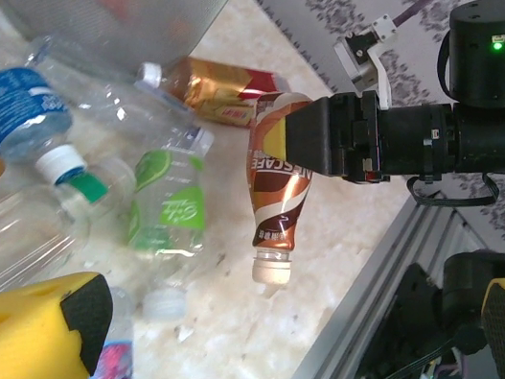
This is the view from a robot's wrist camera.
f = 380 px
**Question:** If the green-label bottle located at 166,206 should be pushed toward the brown bottle located at 279,182, do the fingers go on its right or left side in the camera image?
**Answer:** left

**Question:** If you flipped this picture across its horizontal axis, on which side of the brown bottle located at 279,182 would the green-label bottle located at 166,206 be: left or right?
**Answer:** left

